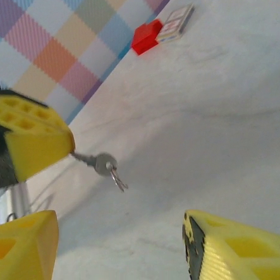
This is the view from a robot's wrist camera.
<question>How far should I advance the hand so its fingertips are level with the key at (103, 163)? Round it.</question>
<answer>3 inches in the pointing direction.</answer>
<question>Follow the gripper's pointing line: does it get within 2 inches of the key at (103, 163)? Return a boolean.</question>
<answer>True</answer>
